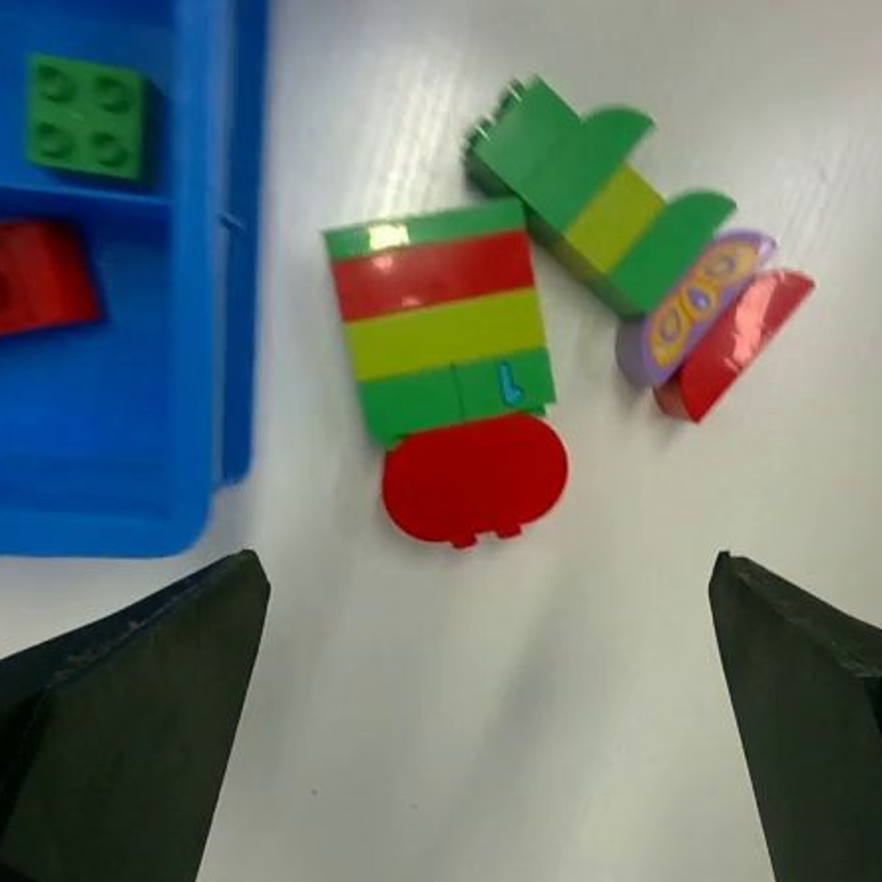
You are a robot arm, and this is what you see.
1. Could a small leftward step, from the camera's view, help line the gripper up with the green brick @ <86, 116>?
yes
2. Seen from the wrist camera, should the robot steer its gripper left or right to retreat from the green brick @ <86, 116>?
right
